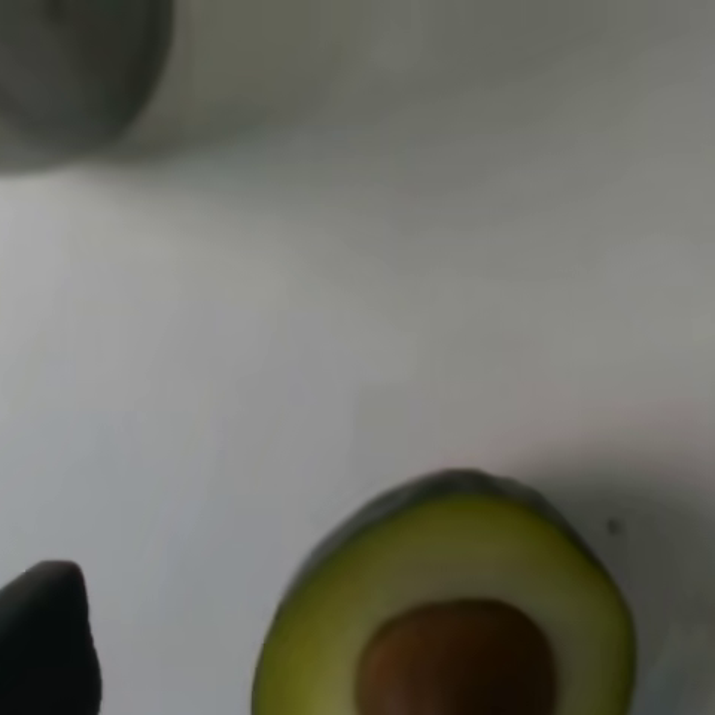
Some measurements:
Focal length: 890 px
how much further does the gripper need to advance to be level with the avocado located at [443, 551]
(in centimeters)
2.0 cm

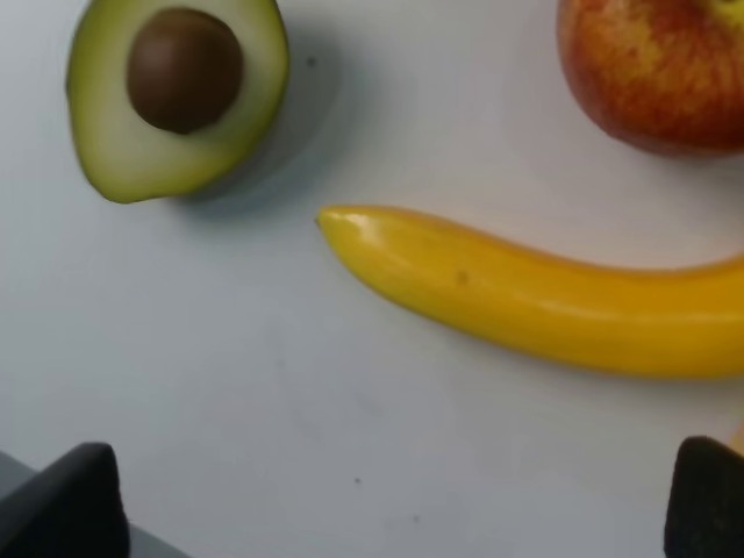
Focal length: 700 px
how much further does the gripper need to advance to be level with the avocado located at [176, 94]
(in centimeters)
12.0 cm

